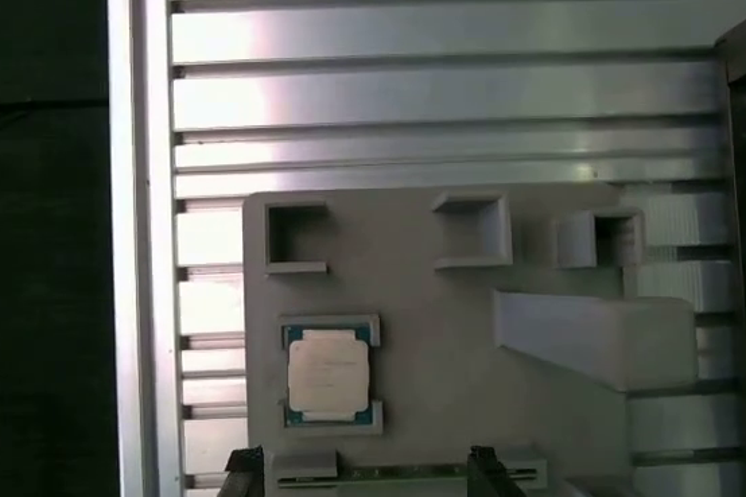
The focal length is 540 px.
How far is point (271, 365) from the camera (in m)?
0.302
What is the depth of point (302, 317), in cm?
29.2
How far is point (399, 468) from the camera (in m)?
0.296
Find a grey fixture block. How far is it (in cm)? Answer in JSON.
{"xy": [633, 344], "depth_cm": 16.5}
